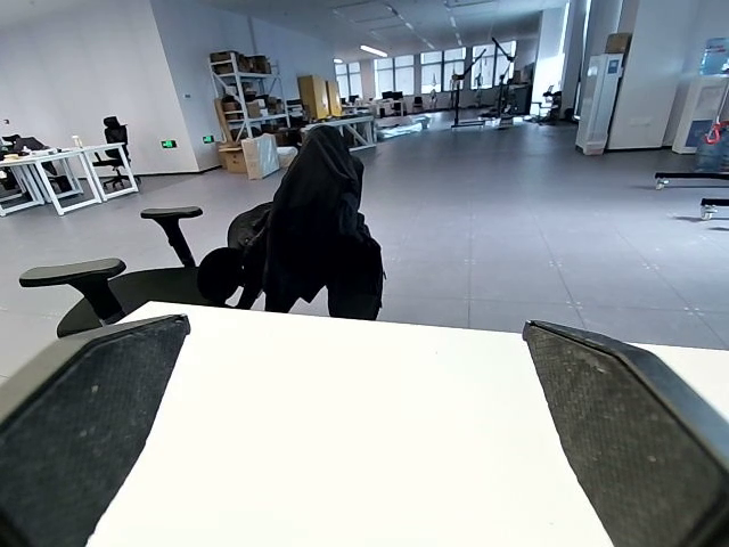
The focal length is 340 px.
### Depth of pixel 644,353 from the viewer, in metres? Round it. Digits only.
0.06

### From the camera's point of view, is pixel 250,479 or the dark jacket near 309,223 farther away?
dark jacket near 309,223

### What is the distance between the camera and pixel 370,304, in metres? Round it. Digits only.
1.31

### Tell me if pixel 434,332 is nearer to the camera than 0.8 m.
Yes.

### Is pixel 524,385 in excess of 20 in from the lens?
No.

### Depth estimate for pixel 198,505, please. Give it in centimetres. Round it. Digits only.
26

